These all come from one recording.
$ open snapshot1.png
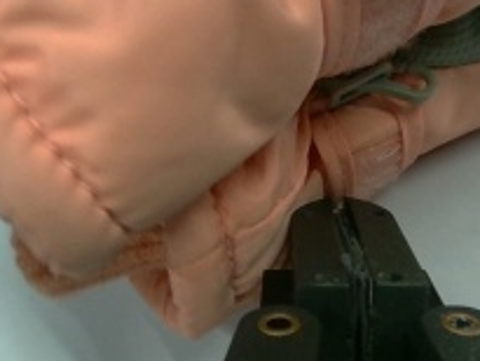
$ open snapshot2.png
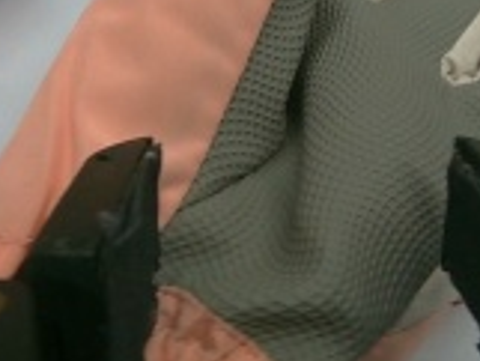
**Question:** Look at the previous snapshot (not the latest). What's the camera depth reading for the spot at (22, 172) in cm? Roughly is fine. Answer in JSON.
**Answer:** {"value_cm": 8}

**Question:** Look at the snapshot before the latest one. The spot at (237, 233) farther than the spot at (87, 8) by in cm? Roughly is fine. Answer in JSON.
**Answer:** {"value_cm": 2}

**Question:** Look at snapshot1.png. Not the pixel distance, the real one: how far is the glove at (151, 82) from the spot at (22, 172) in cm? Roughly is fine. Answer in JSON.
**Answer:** {"value_cm": 2}

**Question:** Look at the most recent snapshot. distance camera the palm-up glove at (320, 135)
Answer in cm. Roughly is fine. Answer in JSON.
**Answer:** {"value_cm": 13}

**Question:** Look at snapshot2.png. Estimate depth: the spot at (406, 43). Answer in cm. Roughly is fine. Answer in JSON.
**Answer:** {"value_cm": 16}

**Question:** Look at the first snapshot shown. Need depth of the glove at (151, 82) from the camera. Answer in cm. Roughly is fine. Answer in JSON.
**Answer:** {"value_cm": 8}

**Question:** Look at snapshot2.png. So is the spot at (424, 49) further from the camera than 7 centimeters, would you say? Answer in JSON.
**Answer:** {"value": true}

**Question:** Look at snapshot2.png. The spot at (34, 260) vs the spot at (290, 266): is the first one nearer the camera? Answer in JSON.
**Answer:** {"value": true}

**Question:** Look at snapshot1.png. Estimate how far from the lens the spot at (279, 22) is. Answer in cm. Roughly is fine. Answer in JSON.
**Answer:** {"value_cm": 8}

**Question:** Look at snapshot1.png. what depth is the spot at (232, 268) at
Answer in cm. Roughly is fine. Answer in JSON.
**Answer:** {"value_cm": 10}

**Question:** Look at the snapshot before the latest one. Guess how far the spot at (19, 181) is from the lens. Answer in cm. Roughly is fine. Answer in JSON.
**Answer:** {"value_cm": 8}

